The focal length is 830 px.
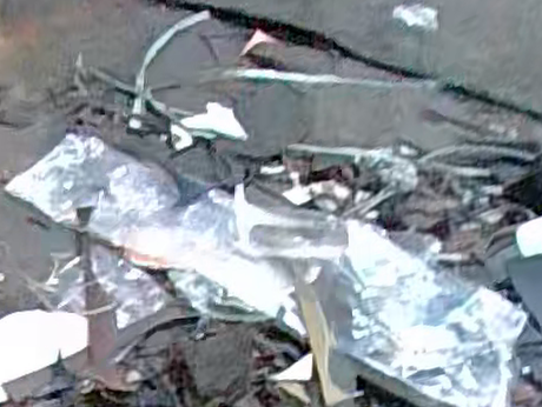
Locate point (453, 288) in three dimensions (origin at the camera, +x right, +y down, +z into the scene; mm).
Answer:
(178, 85, 844)

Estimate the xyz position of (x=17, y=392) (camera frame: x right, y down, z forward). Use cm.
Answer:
(-22.5, 16.7, 70.8)

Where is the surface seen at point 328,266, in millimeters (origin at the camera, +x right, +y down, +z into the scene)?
(57, 65, 855)

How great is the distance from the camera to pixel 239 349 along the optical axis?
30.86 inches

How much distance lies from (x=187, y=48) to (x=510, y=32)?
21.48 inches

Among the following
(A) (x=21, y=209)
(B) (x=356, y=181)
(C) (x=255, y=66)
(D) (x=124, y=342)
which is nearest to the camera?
(D) (x=124, y=342)

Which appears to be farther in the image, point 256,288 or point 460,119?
point 460,119

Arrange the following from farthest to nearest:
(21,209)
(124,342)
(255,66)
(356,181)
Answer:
(255,66) > (356,181) > (21,209) > (124,342)

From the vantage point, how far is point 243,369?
766mm

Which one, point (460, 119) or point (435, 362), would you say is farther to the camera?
point (460, 119)

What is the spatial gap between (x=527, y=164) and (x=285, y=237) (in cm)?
32.6

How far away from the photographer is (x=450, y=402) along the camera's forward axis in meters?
0.770

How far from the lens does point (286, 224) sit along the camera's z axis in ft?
3.026

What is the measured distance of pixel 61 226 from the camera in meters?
0.875

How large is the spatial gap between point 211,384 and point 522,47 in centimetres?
88.0

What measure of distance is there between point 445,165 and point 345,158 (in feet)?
0.411

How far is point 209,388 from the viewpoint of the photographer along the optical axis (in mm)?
748

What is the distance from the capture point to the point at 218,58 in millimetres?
1176

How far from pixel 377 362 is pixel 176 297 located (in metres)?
0.205

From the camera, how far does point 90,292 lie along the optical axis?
812 mm

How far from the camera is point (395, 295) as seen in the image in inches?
32.57

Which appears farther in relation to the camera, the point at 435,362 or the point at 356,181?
the point at 356,181

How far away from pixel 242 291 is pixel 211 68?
0.380m
